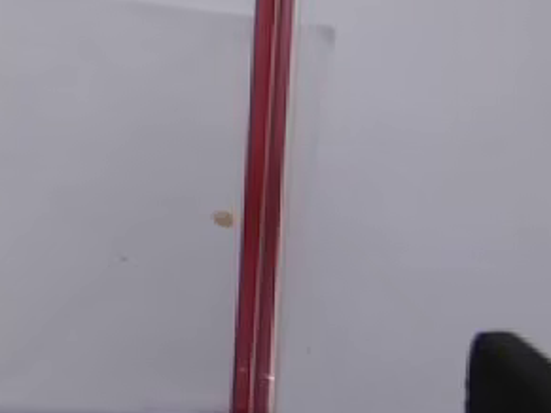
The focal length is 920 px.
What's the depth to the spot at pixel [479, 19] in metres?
0.253 metres.
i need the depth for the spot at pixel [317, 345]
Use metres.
0.261 metres.
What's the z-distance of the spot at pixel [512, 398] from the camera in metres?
0.106 metres.
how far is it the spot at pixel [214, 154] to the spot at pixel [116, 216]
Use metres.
0.032 metres.
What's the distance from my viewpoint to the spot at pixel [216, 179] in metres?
0.253 metres.
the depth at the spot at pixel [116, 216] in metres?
0.252 metres.
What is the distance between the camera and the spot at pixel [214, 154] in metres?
0.252 metres.
